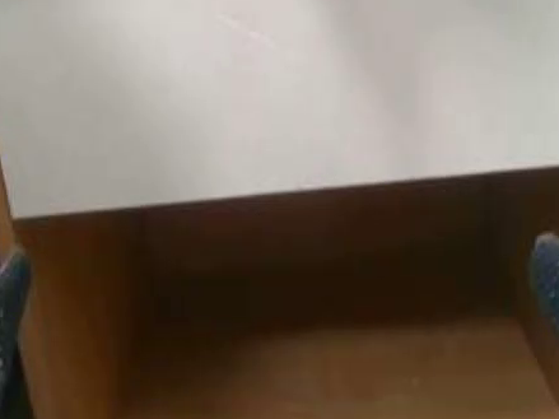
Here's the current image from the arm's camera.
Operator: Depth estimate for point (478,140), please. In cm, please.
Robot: 33.9
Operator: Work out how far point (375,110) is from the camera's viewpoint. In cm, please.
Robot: 33.3
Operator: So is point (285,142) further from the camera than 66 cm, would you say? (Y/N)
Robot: N.
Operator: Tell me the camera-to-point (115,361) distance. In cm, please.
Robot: 54.6
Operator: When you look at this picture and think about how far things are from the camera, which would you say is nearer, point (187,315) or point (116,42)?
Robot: point (116,42)
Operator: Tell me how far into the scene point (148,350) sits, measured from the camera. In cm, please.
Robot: 61.7
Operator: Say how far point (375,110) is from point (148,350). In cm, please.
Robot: 36.7
